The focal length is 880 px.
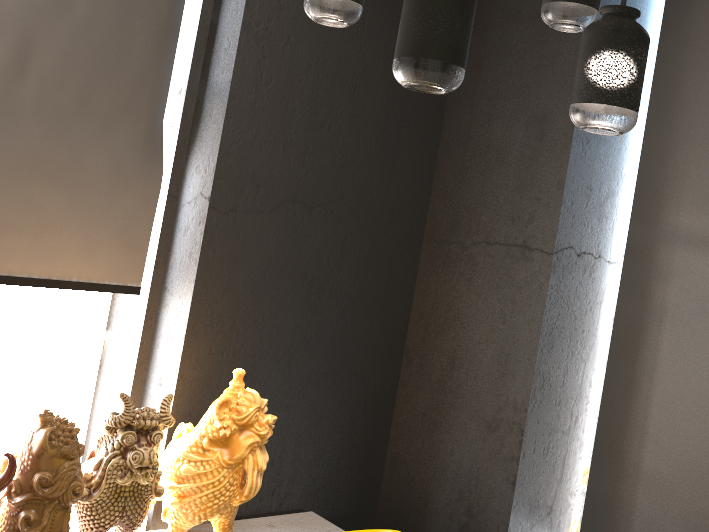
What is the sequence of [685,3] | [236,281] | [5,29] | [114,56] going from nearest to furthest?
[5,29], [114,56], [236,281], [685,3]

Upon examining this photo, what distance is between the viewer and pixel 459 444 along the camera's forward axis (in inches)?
143

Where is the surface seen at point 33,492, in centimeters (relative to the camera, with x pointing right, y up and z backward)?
(-86, -60, -243)

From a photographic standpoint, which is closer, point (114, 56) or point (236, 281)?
point (114, 56)

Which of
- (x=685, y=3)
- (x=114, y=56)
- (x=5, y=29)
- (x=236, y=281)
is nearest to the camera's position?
(x=5, y=29)

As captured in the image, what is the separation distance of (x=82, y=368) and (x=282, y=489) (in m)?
0.91

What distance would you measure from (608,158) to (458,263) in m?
0.74

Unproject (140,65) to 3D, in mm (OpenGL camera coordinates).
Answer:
(-765, 714, -3099)

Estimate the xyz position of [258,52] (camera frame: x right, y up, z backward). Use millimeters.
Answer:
(-350, 775, -3156)

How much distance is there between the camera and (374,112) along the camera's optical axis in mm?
3568

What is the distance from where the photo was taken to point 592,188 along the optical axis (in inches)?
137

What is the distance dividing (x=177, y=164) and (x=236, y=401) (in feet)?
3.16

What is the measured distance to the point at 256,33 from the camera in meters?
3.14

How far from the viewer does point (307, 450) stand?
3.62 metres

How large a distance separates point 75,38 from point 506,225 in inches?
69.8

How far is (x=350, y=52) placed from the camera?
344 cm

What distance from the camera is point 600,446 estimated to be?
3645 mm

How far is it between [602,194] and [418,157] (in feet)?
2.55

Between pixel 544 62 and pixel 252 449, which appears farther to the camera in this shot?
pixel 544 62

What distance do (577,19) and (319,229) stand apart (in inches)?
1189

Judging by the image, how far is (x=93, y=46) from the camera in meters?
2.97

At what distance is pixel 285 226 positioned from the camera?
3.37 meters

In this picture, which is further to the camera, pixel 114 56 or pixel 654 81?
pixel 654 81
